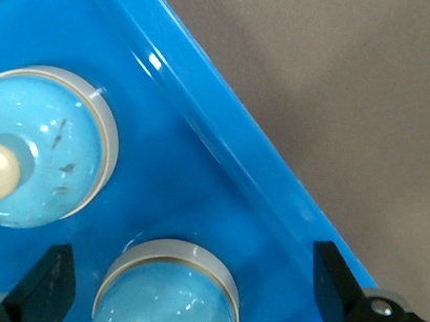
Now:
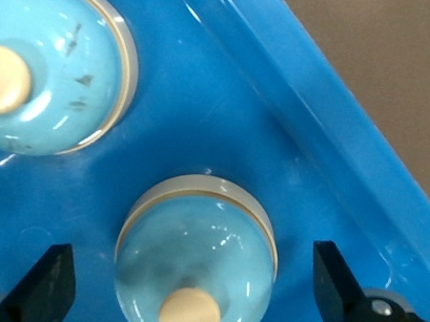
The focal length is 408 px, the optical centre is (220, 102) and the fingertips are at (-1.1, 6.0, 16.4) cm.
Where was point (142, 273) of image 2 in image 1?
out of view
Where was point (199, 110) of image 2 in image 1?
[171, 182]
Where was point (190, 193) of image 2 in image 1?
[162, 259]
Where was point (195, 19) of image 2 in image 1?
[165, 99]
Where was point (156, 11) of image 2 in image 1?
[133, 93]
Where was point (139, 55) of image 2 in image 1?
[119, 132]
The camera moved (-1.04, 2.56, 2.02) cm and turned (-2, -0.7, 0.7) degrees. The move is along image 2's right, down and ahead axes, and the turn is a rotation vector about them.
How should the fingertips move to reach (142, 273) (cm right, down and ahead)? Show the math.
Same point in image 1: out of view, so can't triangulate
Depth by eye: about 13.8 cm
Right of the camera = (x - centre x) * depth / focal length = (142 - 220) * 13.8 / 408 = -2.6 cm
Down from the camera = (y - centre y) * depth / focal length = (273 - 102) * 13.8 / 408 = 5.8 cm
Offset = (right, down, depth) - fingertips = (-2.6, 5.8, 13.8) - (-1.1, 6.0, 16.4) = (-1.5, -0.2, -2.6) cm
Would the fingertips close on that exact spot? maybe
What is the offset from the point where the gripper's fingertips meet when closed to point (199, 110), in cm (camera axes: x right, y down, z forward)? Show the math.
Same point in image 1: (171, 182)
Lens distortion: small
Without the rotation = (171, 182) rotated by (2, 0.7, -0.7) degrees = (177, 168)
Disparity in y = 168 - 110 = 58 px
Pixels from centre = 168 - 102 = 66 px
Depth = (focal length * move down - pixels from centre * move ahead) / disparity = (408 * 2.56 - 66 * 2.02) / 58 = (1044.48 - 133.32) / 58 = 911.16 / 58 = 15.7 cm
Right of the camera = (x - centre x) * depth / focal length = (199 - 220) * 15.7 / 408 = -0.8 cm
Down from the camera = (y - centre y) * depth / focal length = (110 - 102) * 15.7 / 408 = 0.3 cm
Offset = (right, down, depth) - fingertips = (-0.8, 0.3, 15.7) - (-1.1, 6.0, 16.4) = (0.3, -5.7, -0.7) cm
Would the fingertips close on that exact spot? no
